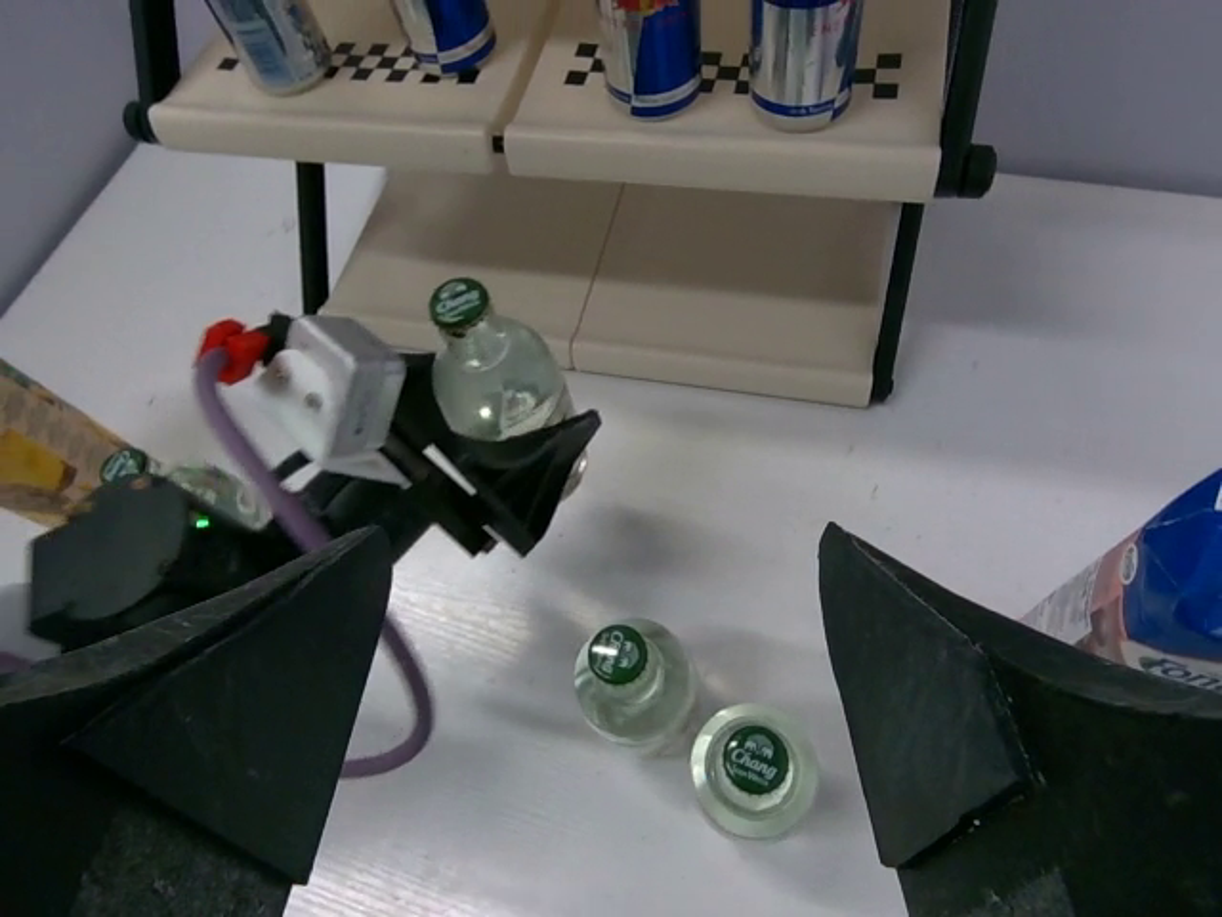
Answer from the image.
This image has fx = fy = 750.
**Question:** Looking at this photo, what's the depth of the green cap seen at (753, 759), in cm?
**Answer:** ~30.6 cm

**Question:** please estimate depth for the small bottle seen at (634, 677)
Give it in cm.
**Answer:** ~33.0 cm

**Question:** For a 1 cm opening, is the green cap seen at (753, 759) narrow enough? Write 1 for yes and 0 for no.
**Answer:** 0

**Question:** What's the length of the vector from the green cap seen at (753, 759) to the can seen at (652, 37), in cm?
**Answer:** ~33.3 cm

